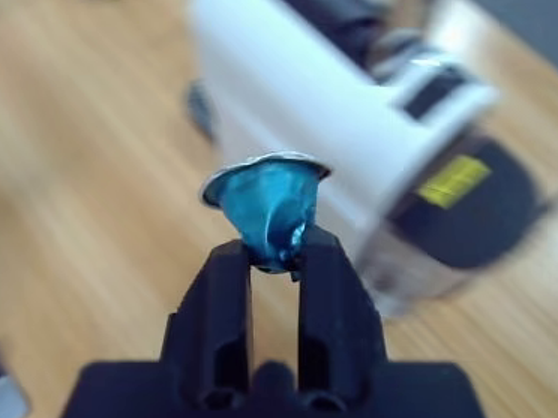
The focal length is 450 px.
Q: In this picture, how far from the camera is pixel x=329, y=255? A rough figure will do.
A: 95 mm
Q: Farther one, the blue coffee capsule at x=269, y=206 or pixel x=438, y=98?
A: pixel x=438, y=98
Q: Pixel x=2, y=2 and pixel x=176, y=189: which one is nearer to the camera?
A: pixel x=176, y=189
Q: Please compute the straight-line distance between the blue coffee capsule at x=269, y=206 and pixel x=524, y=222. A rough figure will do.
A: 231 mm
Q: Camera-to-pixel x=23, y=414 range? A rough figure will do.
A: 351 mm
Q: How far is pixel x=177, y=36 from where the picture was taken? A rough figure will do.
A: 563 mm
Q: Tell me the distance between pixel x=329, y=255 and pixel x=177, y=36. A rough figure will do.
A: 532 mm
Q: What is the distance between the camera and pixel x=524, y=222? A rough figure will do.
A: 282 mm
